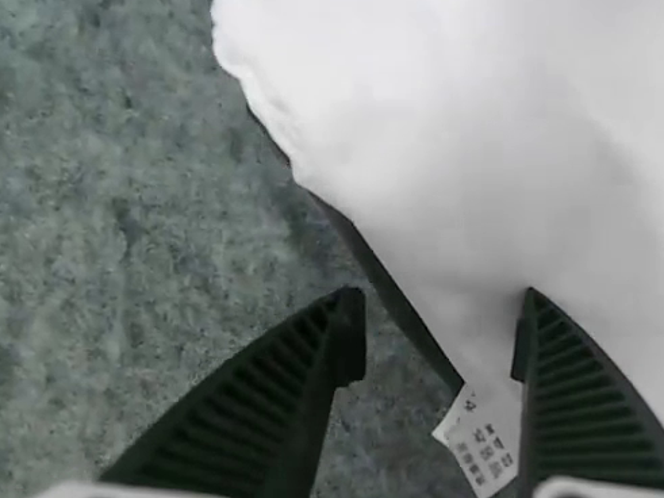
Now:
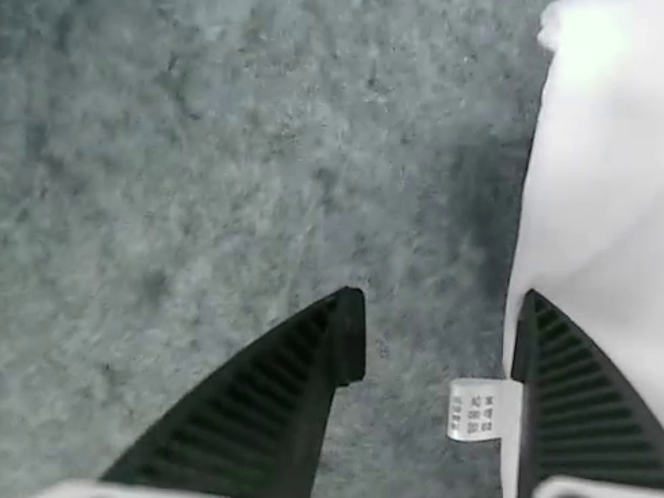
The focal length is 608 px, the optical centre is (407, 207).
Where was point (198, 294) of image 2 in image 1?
[43, 354]
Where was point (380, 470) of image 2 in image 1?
hidden
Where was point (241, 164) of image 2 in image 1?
[37, 220]
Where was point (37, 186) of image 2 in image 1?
out of view
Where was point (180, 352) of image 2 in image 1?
[47, 414]
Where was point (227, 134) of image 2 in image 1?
[15, 197]
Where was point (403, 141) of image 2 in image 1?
[178, 146]
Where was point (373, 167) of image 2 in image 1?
[161, 179]
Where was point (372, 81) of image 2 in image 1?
[128, 101]
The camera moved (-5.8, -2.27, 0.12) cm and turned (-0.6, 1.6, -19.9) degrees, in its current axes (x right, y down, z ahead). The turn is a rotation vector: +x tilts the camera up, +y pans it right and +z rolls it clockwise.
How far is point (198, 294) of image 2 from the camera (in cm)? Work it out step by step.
Same point in image 1: (43, 354)
Lens distortion: small
Corrected for the turn = (43, 354) rotated by (0.6, -1.6, 19.9) degrees = (-8, 212)
Disparity in x = -8 − 198 = -206 px
Pixels from centre = -8 − 407 = -415 px
Depth = (focal length × move right − pixels from centre × move ahead) ÷ disparity = (608 × (-5.8) − (-415) × 0.12) ÷ (-206) = (-3526.4 − (-49.8)) ÷ (-206) = -3476.6 ÷ (-206) = 16.9 cm
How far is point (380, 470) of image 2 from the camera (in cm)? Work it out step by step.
Same point in image 1: hidden, so can't triangulate
Depth by eye ≈ 17.9 cm
